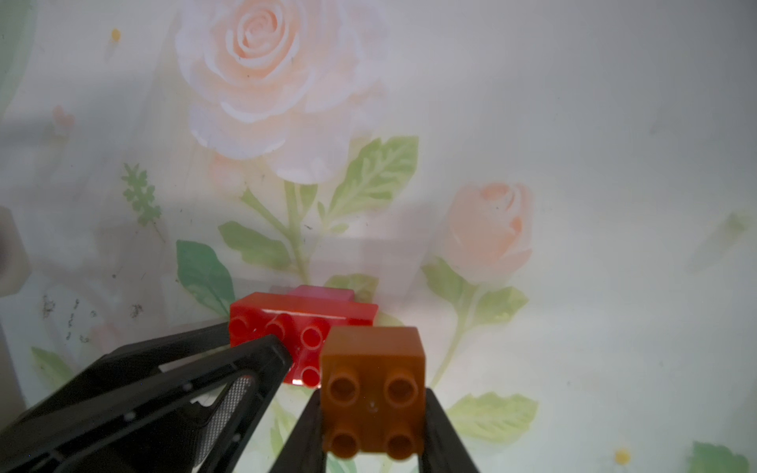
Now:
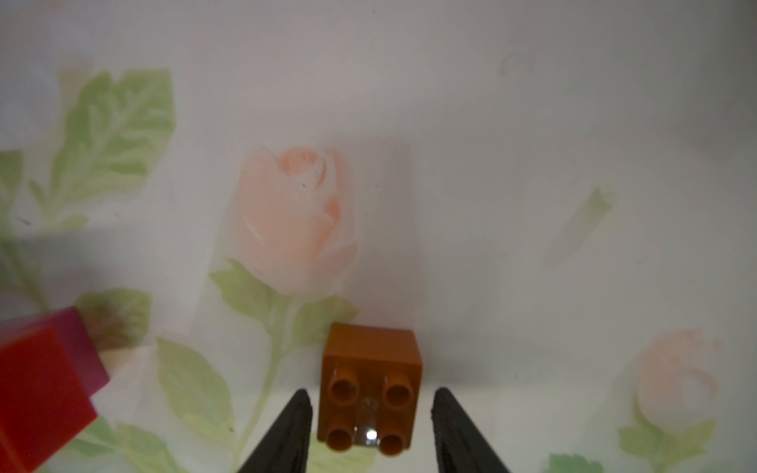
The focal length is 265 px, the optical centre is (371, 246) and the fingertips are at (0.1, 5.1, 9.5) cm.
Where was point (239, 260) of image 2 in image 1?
[443, 258]
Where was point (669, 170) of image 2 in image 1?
out of view
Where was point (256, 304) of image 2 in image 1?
[450, 290]
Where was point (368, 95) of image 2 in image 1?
[550, 148]
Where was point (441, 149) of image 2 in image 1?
[602, 184]
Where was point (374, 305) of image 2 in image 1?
[541, 296]
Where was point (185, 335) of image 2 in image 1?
[396, 309]
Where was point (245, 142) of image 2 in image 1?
[460, 179]
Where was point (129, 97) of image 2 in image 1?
[389, 153]
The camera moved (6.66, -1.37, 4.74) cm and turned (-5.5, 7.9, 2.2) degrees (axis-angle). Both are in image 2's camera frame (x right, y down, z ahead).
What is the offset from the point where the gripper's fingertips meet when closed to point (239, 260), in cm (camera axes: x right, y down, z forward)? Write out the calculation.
In image 1: (443, 258)
Lens distortion: small
Without the rotation = (443, 258) rotated by (5.5, -7.9, -2.2) degrees = (405, 231)
Disparity in x = 405 − 239 = 166 px
Pixels from centre = 405 − 371 = 34 px
Depth = (focal length × move right − pixels from centre × move ahead) ÷ disparity = (265 × 6.66 − 34 × 4.74) ÷ 166 = (1764.9 − 161.16) ÷ 166 = 1603.74 ÷ 166 = 9.7 cm
Right of the camera = (x − centre x) × depth ÷ focal length = (239 − 371) × 9.7 ÷ 265 = -4.8 cm
Down from the camera = (y − centre y) × depth ÷ focal length = (260 − 246) × 9.7 ÷ 265 = 0.5 cm
From the fingertips = (right, down, depth) − fingertips = (-4.8, 0.5, 9.7) − (0.1, 5.1, 9.5) = (-4.9, -4.6, 0.2) cm
Between the fingers? no
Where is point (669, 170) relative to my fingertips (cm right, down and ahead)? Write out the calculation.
In image 1: out of view, so can't triangulate
Depth by eye ≈ 8.9 cm
Right of the camera ≈ 10.0 cm
Down from the camera ≈ -2.4 cm
From the fingertips = (right, down, depth) − fingertips = (10.0, -2.4, 8.9) − (0.1, 5.1, 9.5) = (9.9, -7.5, -0.6) cm
Between the fingers? no
